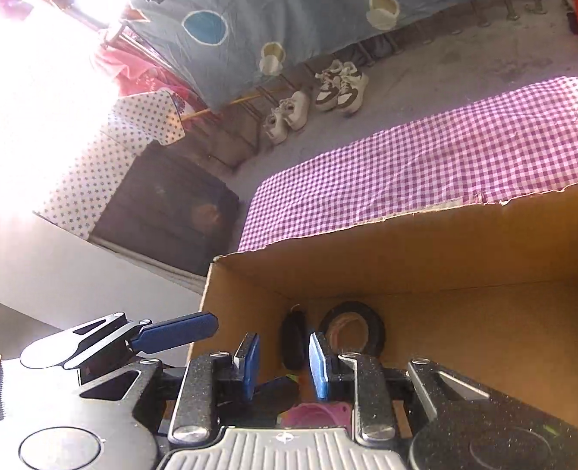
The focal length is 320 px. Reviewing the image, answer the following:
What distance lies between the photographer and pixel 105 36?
1.210m

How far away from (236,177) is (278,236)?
3.983 feet

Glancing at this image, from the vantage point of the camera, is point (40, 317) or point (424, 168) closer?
point (424, 168)

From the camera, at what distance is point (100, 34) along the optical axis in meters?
1.211

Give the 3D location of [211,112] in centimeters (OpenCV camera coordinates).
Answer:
(-40.1, -64.6, 158.0)

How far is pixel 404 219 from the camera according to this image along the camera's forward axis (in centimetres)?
17.0

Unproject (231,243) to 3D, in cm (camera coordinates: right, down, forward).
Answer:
(-23.5, 3.4, 132.2)

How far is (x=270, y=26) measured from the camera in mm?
1120

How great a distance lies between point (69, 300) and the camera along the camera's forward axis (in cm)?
73.6

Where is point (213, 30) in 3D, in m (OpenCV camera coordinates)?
(-0.315, -0.887, 1.161)

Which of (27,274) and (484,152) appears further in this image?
(27,274)

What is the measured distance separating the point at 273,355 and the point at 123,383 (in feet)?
0.791

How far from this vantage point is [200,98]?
1.495 metres

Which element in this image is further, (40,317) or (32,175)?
(32,175)

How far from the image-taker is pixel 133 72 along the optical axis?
1322 millimetres

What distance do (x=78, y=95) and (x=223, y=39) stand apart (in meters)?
0.811

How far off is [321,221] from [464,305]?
0.195 metres

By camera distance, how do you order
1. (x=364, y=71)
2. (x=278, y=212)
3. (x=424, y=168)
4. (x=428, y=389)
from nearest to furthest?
(x=428, y=389) → (x=424, y=168) → (x=278, y=212) → (x=364, y=71)

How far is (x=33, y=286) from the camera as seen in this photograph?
662 millimetres

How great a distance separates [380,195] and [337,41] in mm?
1107

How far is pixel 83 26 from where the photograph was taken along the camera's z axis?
4.159 ft

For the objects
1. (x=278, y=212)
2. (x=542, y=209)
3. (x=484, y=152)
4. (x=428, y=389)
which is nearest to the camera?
(x=428, y=389)

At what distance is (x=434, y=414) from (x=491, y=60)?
47.46 inches
